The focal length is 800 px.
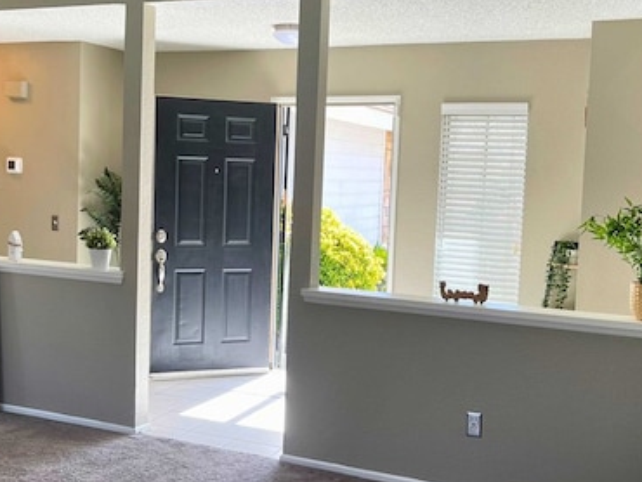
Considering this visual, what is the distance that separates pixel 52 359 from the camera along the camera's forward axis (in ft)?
15.2

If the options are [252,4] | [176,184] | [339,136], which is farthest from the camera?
[339,136]

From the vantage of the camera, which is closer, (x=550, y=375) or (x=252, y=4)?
(x=550, y=375)

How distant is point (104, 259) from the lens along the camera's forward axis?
15.4 ft

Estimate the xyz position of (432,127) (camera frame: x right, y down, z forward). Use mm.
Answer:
(797, -814, 5776)

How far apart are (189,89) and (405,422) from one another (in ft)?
11.9

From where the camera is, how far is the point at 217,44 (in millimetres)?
5909

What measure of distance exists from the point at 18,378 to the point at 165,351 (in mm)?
1230

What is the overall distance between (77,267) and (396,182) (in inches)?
96.2

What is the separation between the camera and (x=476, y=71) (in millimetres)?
5614

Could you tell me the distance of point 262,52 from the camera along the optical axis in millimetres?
6200

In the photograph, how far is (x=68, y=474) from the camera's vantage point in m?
3.83

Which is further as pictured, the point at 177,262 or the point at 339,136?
the point at 339,136

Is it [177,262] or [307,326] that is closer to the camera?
[307,326]

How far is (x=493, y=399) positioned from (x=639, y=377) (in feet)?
2.07

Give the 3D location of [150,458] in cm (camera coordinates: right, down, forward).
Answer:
(-88, 112, 410)

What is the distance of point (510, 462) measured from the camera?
3.71 m

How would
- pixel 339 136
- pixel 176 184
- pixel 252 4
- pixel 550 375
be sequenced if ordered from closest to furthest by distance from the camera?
pixel 550 375
pixel 252 4
pixel 176 184
pixel 339 136

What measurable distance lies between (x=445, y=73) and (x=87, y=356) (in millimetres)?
3107

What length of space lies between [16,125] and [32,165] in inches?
13.8

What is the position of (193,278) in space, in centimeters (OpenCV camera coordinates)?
(-93, 27, 581)

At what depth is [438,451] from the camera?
3.85m

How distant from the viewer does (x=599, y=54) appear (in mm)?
4533
